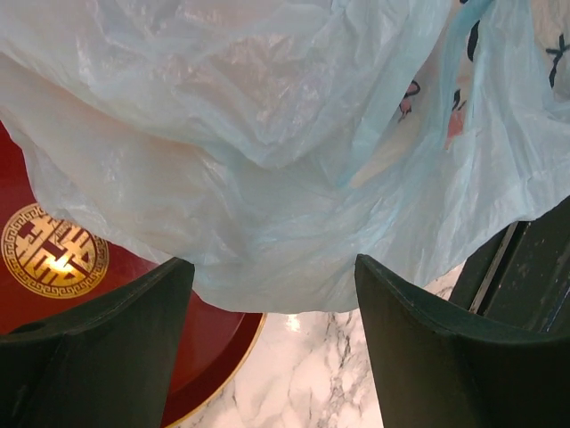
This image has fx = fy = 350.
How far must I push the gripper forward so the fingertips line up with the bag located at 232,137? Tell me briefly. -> 14 mm from the fingertips.
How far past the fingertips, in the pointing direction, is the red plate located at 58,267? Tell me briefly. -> 49 mm ahead.
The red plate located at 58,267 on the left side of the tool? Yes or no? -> yes
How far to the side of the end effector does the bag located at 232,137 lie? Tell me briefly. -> Probably 12 mm to the left.
